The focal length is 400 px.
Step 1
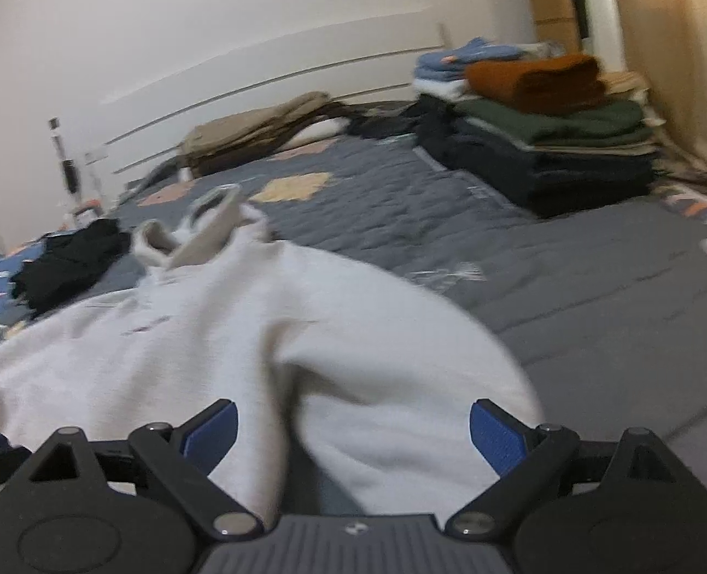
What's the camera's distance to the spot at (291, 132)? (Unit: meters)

1.51 metres

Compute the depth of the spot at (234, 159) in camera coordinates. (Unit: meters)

1.47 metres

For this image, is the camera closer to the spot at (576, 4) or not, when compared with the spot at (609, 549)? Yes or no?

no

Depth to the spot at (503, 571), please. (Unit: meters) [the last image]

0.04 metres

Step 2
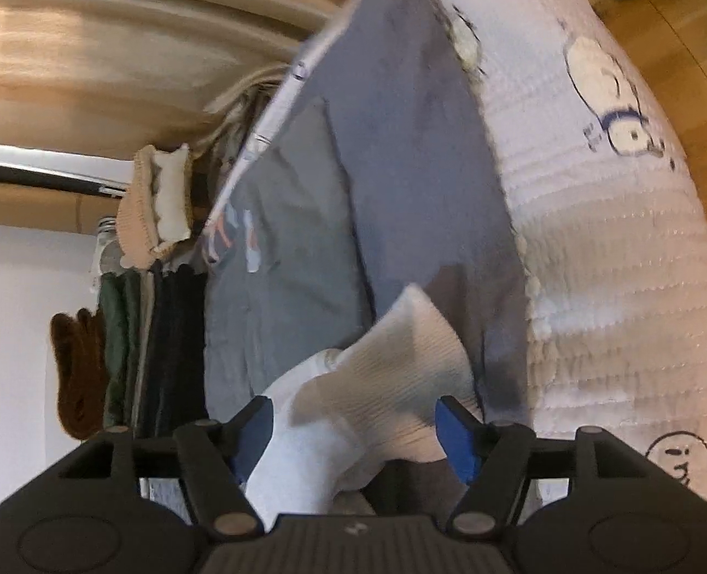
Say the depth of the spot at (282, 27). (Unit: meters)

0.82 metres

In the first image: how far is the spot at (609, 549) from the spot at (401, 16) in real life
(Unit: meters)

2.01 metres

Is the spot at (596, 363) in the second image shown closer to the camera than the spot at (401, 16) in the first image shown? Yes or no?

yes

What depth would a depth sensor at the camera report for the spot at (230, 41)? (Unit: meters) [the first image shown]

1.59 metres

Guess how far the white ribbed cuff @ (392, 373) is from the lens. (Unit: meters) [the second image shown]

0.16 metres

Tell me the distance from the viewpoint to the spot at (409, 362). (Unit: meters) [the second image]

0.15 metres

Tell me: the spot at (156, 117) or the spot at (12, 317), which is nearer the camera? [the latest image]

the spot at (156, 117)

